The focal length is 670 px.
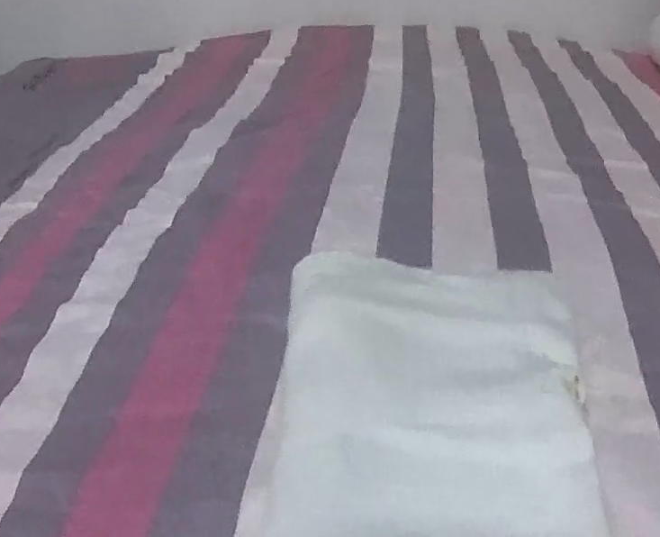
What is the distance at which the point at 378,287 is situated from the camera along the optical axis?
485mm

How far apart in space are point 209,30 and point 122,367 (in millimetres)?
1060

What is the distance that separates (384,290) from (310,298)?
0.053m

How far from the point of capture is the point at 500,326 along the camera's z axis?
44.1 cm

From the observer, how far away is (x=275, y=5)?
1.326 meters

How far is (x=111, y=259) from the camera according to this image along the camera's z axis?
61.2cm

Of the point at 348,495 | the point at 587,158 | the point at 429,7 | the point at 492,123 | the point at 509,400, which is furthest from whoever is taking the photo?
the point at 429,7

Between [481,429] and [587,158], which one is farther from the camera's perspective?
[587,158]

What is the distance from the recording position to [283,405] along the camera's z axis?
42.8 cm

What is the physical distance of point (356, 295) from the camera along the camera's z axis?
476 mm

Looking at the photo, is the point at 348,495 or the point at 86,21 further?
the point at 86,21

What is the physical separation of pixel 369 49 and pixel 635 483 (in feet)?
3.267

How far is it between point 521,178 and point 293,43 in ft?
2.305

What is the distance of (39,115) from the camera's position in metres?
1.034

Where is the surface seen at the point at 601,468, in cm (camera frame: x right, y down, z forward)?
(16.5, 11.4, 37.1)

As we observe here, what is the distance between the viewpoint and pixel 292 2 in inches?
51.95

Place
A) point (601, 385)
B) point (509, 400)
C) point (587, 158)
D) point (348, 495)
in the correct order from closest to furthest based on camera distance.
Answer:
point (348, 495), point (509, 400), point (601, 385), point (587, 158)

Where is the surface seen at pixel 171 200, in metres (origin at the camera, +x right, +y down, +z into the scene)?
(-0.166, -0.076, 0.705)

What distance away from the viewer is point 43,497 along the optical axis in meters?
0.374

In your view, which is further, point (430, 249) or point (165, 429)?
point (430, 249)

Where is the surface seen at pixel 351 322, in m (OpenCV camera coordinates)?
(0.014, 0.035, 0.445)

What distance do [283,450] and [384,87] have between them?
2.457ft

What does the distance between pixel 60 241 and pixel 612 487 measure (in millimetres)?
555
